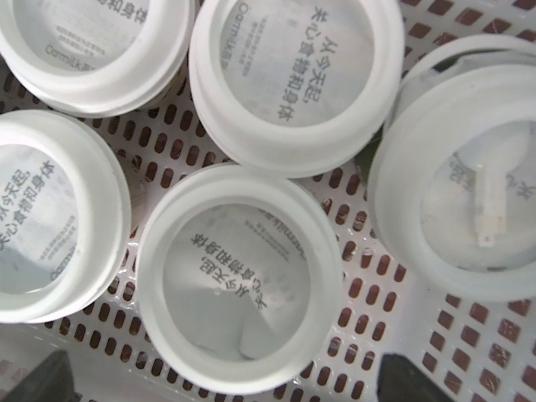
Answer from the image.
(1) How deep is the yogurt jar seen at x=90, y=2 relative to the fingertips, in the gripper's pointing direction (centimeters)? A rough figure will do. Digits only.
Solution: 7
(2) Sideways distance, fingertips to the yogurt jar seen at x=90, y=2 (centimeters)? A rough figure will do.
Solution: 5 left
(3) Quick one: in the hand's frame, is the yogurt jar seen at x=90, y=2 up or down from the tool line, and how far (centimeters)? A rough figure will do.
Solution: 8 up
